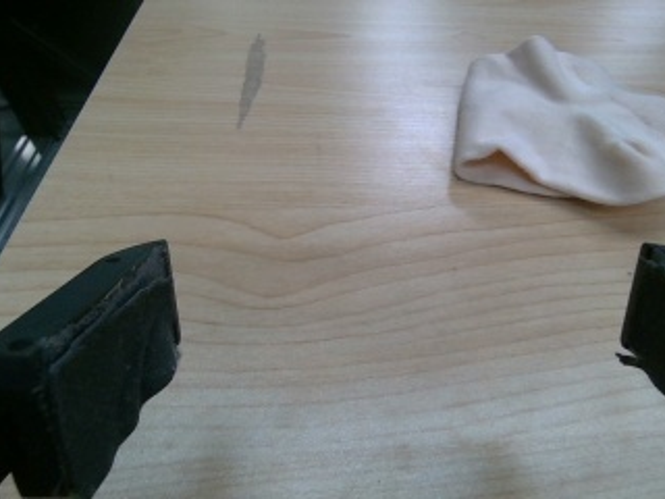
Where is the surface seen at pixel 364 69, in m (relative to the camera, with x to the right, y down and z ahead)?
(0.017, -0.095, 0.237)

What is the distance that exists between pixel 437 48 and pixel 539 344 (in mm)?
190

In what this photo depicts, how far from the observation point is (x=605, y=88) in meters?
0.194

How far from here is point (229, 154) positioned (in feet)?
0.611

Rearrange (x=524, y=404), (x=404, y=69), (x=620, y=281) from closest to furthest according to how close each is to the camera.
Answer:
1. (x=524, y=404)
2. (x=620, y=281)
3. (x=404, y=69)

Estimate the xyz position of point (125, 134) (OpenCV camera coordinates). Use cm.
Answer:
(-8.6, -4.8, 19.3)

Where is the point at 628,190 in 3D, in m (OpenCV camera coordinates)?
(0.107, -0.021, 0.158)

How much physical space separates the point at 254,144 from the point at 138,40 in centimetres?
11.5

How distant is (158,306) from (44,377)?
2.6cm

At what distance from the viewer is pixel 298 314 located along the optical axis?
0.450ft

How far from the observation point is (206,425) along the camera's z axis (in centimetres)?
11.5

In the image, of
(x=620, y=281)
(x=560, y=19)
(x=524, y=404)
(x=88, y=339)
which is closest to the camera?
(x=88, y=339)

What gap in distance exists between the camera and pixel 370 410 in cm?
11.9

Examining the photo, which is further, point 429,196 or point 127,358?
point 429,196

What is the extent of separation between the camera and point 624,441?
11.4cm

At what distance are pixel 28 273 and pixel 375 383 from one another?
112mm

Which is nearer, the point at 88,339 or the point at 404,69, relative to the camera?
the point at 88,339

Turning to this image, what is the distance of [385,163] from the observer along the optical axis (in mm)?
186

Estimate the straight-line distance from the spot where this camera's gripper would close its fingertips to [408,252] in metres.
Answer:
0.044

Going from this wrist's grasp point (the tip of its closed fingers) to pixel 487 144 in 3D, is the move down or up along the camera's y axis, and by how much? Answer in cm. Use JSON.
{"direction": "up", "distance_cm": 4.8}

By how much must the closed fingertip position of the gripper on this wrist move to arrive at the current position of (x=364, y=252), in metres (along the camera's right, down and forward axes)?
(-0.004, -0.006, 0.041)

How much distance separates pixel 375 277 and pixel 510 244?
0.171ft

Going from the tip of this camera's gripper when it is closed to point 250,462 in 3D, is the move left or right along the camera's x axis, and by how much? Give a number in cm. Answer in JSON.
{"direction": "left", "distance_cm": 3.5}

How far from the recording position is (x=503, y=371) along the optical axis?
12.7cm

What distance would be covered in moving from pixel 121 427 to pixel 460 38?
272 mm

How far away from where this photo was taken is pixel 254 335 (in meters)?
0.132
